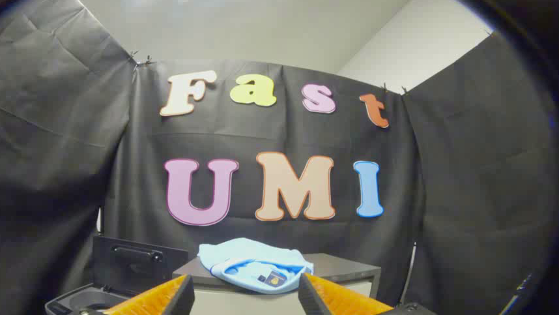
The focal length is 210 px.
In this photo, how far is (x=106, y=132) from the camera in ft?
2.101

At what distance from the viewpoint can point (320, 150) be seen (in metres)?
0.888

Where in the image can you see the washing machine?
(88, 302)

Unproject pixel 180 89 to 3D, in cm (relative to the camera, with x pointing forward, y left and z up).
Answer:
(89.5, 45.3, 39.2)

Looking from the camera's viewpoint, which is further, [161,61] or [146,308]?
[161,61]

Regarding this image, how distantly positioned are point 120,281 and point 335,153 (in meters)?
0.965

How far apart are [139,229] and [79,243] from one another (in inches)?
10.29

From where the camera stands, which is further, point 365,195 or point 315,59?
point 315,59

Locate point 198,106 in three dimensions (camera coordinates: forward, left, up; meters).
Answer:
(0.872, 0.346, 0.267)

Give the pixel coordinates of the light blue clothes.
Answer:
(256,265)

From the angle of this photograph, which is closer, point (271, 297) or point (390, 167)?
point (271, 297)

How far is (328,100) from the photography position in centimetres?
101.3

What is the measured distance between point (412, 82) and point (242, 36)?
4.935ft

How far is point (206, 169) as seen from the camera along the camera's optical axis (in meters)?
0.776

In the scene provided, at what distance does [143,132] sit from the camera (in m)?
0.778

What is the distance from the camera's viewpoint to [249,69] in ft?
3.319

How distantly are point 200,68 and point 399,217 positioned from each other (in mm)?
1276

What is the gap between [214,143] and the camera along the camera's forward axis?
817mm

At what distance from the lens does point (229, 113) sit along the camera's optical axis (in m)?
0.882
